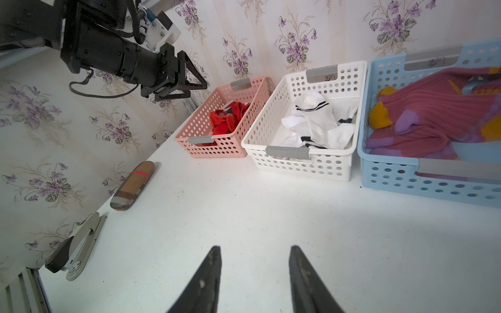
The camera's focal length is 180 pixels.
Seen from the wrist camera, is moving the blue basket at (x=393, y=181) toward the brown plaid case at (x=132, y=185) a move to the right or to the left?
left
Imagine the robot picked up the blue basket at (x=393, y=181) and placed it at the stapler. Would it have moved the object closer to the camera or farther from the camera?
farther
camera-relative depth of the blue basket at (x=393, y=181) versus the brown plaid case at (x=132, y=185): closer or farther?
closer
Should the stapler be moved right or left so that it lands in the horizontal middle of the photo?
right
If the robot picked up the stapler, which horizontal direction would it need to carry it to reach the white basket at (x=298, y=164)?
right
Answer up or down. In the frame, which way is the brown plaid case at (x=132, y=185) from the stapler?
up
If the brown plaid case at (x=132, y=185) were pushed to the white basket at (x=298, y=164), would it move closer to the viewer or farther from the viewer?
closer
